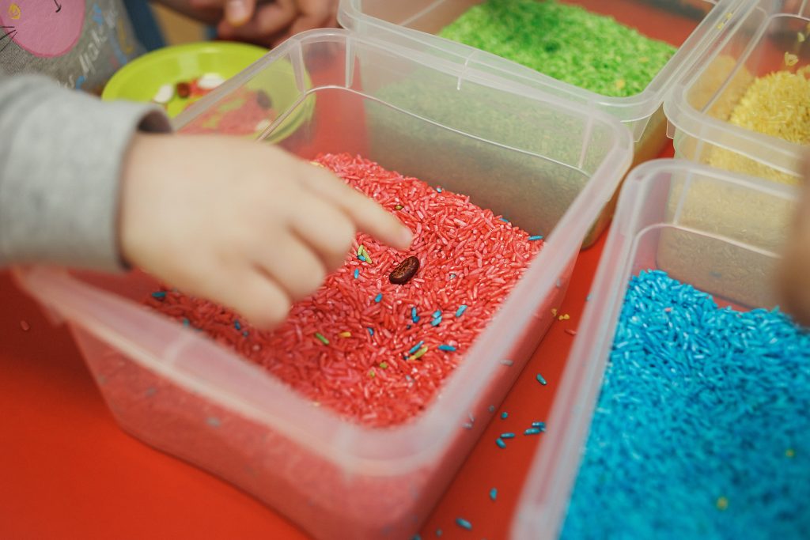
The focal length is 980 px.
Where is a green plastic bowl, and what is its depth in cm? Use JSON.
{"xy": [210, 64], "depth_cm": 65.7}
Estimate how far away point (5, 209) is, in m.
0.359
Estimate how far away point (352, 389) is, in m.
0.456
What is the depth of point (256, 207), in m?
0.364
